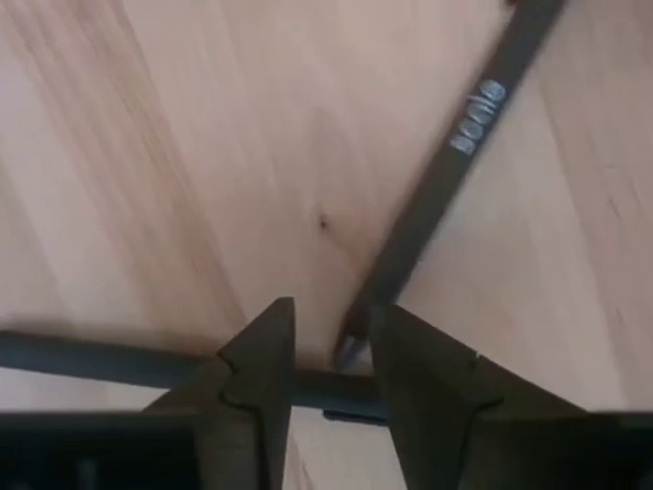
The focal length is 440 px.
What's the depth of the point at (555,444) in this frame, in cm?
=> I'd say 4.4 cm.
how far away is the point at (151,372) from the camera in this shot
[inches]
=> It's about 4.7 in away.
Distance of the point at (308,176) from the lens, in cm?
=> Estimated at 11.9 cm.
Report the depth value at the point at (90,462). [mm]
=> Approximately 36 mm.
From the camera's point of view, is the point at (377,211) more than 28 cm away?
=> no
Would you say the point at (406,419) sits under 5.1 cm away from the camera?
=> no
